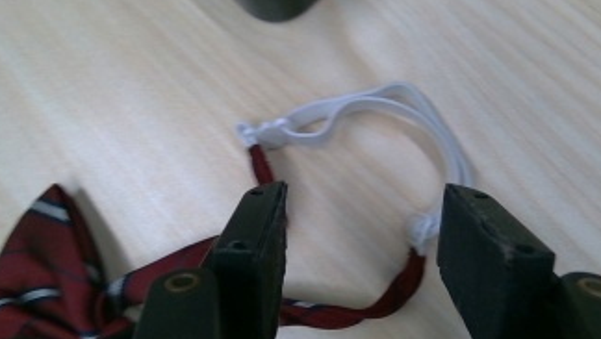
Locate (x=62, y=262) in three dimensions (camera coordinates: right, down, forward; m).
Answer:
(-0.089, 0.035, 0.155)

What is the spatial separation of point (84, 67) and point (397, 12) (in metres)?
0.132

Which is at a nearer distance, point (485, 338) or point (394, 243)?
point (485, 338)

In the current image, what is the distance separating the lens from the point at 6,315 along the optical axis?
0.501 feet

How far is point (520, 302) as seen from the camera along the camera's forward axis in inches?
2.67

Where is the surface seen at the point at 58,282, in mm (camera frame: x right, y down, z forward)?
(-91, 43, 156)

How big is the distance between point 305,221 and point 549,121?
0.324ft

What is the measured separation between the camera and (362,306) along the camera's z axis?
0.147m

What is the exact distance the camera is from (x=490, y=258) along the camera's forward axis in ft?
0.238

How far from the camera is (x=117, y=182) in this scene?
0.168 m

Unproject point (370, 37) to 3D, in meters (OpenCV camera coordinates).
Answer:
(0.028, -0.052, 0.159)

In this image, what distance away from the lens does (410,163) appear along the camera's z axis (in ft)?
0.494

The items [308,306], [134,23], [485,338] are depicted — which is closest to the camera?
[485,338]

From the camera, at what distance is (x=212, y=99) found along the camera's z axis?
0.166 m

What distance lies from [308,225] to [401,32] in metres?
0.084

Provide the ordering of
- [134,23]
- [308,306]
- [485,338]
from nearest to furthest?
[485,338] → [308,306] → [134,23]

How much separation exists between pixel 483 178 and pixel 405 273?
46 millimetres

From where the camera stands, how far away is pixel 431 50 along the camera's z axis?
15.5 centimetres

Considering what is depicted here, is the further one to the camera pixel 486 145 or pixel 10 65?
pixel 10 65

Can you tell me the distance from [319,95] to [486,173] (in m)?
0.070

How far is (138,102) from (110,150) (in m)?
0.023

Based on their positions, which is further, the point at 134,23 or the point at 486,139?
the point at 134,23

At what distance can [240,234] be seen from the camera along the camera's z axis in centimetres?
7.7
